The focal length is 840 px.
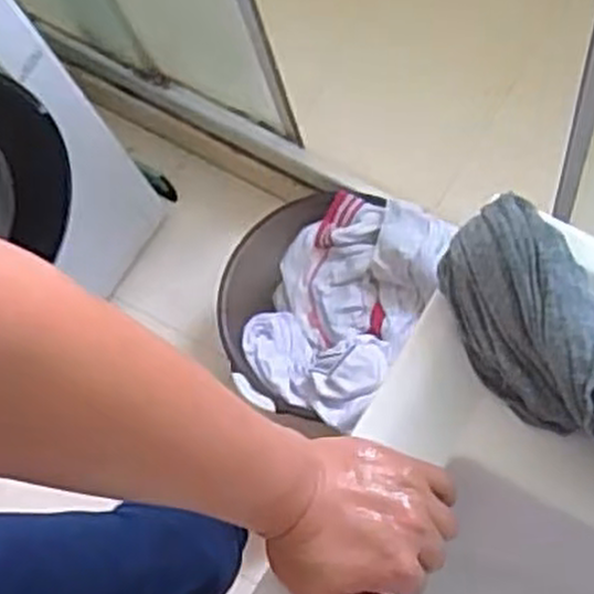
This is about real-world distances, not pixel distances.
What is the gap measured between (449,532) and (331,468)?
9.6 centimetres

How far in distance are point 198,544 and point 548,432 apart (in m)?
0.451

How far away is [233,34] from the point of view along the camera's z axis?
139.6cm

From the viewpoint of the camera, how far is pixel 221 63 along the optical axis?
144.8cm

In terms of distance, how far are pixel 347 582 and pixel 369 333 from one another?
0.861m

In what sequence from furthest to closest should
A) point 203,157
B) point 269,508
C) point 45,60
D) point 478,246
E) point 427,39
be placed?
point 427,39 > point 203,157 > point 45,60 > point 478,246 > point 269,508

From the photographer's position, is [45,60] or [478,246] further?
[45,60]

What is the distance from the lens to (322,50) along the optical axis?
191.3 cm

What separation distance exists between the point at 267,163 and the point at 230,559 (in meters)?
0.775

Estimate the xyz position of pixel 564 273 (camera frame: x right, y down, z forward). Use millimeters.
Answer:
(163, -15, 501)

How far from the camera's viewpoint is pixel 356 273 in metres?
1.349

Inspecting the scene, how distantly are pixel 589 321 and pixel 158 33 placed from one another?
1.112 meters

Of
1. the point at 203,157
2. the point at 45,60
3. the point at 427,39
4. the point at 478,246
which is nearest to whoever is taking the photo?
the point at 478,246

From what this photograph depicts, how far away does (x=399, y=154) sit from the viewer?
1.924 metres

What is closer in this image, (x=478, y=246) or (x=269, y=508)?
(x=269, y=508)

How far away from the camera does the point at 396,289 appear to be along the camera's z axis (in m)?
1.312

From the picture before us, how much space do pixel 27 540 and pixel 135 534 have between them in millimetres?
124

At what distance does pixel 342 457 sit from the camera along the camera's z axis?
0.515 meters

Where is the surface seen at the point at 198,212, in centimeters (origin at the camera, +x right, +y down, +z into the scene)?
(-16.8, -14.2, 162.2)

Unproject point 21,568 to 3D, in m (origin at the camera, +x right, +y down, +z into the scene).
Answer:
(-0.206, 0.207, 0.654)

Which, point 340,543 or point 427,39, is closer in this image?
point 340,543

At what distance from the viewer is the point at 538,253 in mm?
510

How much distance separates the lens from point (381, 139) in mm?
1929
